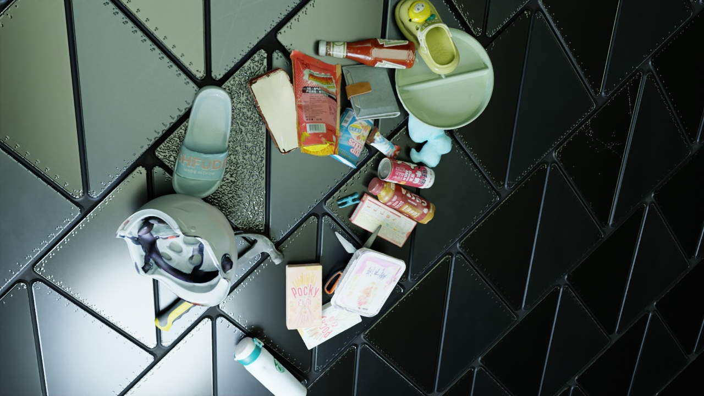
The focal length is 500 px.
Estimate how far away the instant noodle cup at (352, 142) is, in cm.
112.3
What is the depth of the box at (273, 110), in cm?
106.9
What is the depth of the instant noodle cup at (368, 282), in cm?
123.2
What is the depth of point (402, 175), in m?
1.175
